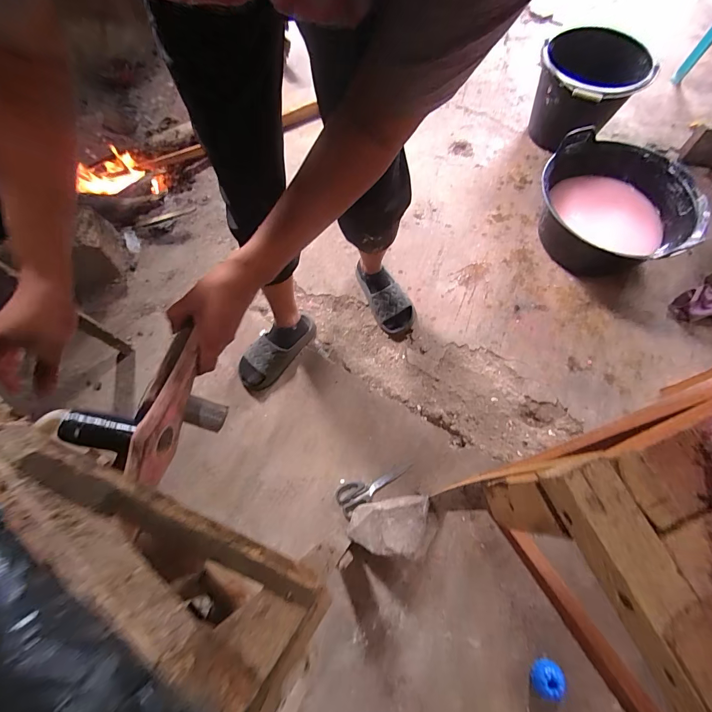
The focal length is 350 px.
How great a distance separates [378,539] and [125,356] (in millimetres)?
851

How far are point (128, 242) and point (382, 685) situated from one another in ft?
4.531

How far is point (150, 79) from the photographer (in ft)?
4.724

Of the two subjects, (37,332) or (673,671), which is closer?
(673,671)

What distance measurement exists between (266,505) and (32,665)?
76.2cm

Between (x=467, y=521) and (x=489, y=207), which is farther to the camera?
(x=489, y=207)

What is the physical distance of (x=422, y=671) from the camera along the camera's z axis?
0.711m

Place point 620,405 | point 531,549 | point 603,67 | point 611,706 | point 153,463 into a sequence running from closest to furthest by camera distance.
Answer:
point 153,463 < point 531,549 < point 611,706 < point 620,405 < point 603,67

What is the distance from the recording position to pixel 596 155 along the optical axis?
102.7cm

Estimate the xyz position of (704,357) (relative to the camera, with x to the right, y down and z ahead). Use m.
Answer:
(0.964, 0.005, 0.968)

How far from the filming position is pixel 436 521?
76.7cm

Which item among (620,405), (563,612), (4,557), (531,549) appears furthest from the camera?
(620,405)

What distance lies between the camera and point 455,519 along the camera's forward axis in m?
0.808

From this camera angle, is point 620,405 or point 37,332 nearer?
point 37,332

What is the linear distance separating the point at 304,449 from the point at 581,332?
32.36 inches

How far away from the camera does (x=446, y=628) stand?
72.8 centimetres

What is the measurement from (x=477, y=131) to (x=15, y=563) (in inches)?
62.42

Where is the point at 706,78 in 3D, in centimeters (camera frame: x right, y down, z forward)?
(136.3, -107.8, 135.9)

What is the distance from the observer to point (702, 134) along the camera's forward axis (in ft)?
3.671

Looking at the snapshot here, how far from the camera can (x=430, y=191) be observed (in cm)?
118.2

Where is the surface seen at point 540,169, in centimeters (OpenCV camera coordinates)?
(64.6, -65.3, 122.0)

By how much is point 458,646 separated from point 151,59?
7.298 ft

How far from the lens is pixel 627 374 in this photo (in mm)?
933
